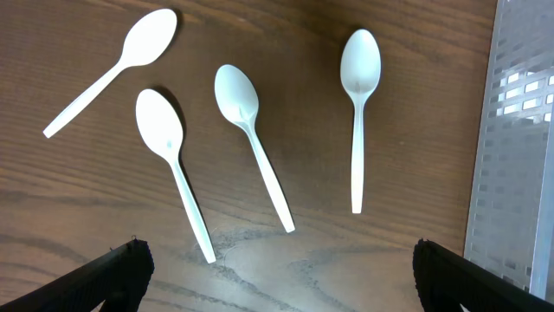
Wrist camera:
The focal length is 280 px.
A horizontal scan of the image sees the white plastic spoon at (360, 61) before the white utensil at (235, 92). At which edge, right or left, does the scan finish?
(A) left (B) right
A
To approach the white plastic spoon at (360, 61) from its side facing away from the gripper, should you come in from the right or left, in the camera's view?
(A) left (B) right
B
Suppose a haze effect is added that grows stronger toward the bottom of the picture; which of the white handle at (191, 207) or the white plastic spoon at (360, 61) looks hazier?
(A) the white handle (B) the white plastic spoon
A
